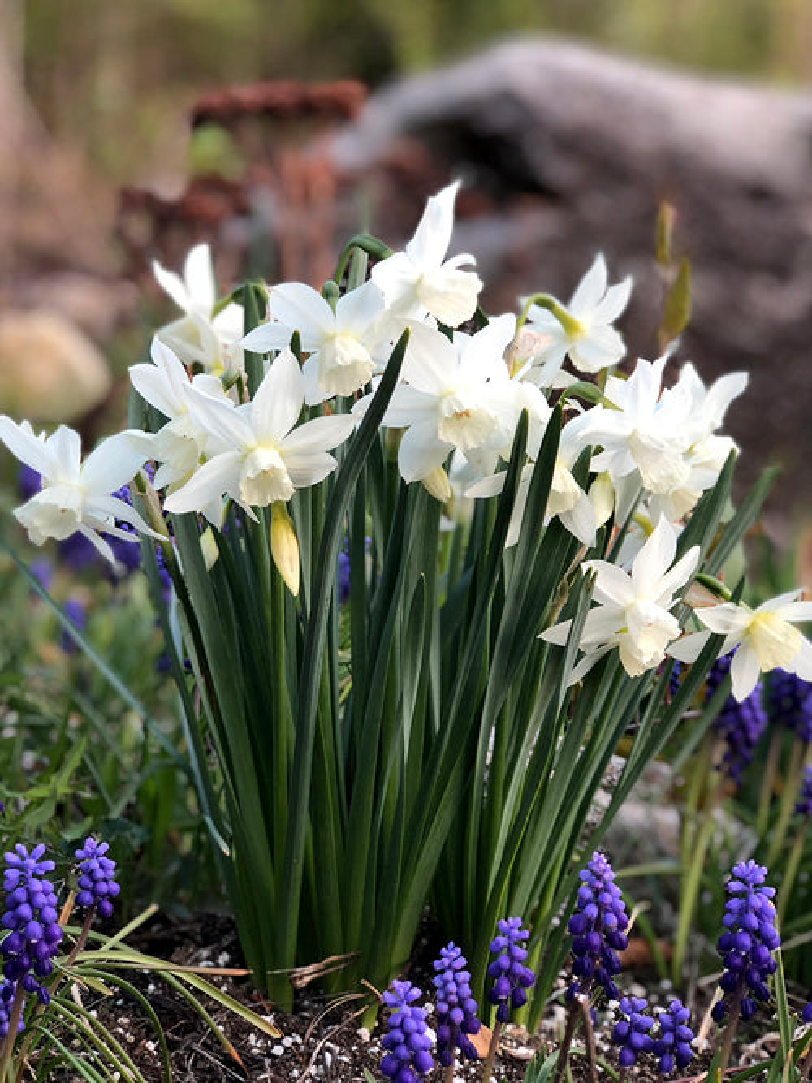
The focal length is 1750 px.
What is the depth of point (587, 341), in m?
0.620
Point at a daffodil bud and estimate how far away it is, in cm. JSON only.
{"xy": [285, 546], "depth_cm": 54.7}
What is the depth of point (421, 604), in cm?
60.0
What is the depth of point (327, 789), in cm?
61.6
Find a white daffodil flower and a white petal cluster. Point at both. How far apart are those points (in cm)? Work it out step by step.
White daffodil flower: at (260, 445), depth ≈ 54.1 cm
White petal cluster: at (634, 606), depth ≈ 56.4 cm
Gap in the image plane ≈ 12.9 cm
Depth gap = 56.4 - 54.1 = 2.3 cm
Total distance = √(gap in the image plane² + depth gap²) = √(12.9² + 2.3²) = 13.1 cm
